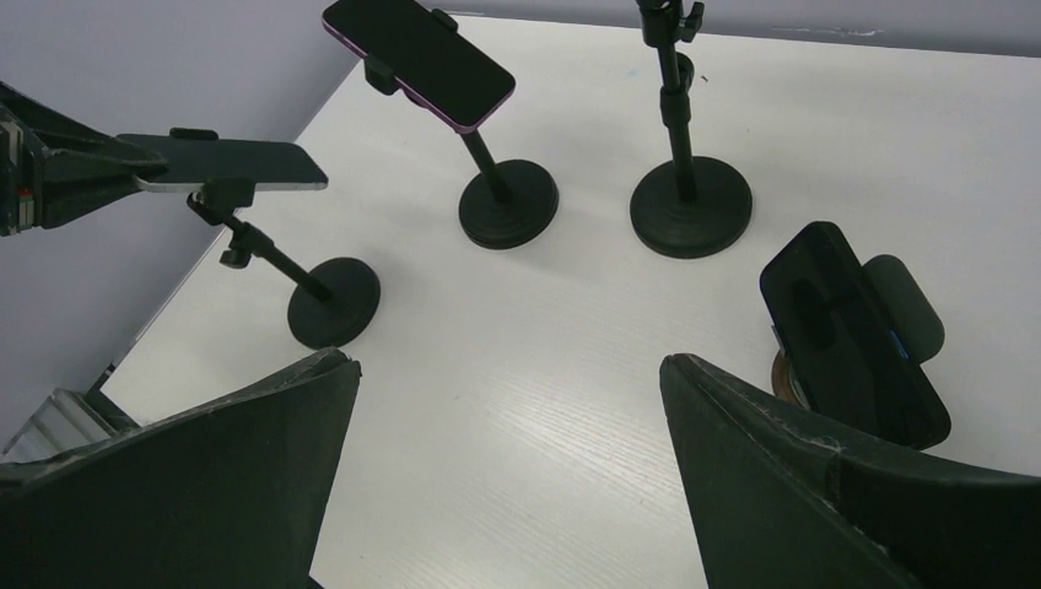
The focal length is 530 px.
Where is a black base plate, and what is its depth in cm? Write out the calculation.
Pixel: (688, 230)
Endpoints: (631, 218), (751, 197)
Apparent size = √((751 − 631)² + (218 − 197)²) = 122 px
Real size ≈ 10.9 cm
Depth = focal length × real size / apparent size = 530 × 10.9 / 122 = 47.4 cm
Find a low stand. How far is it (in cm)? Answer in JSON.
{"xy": [691, 196], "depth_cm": 49.0}
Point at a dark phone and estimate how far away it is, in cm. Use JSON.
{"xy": [866, 387], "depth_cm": 30.5}
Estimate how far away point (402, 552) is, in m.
0.448
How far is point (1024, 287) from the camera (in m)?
0.393
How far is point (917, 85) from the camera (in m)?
0.498
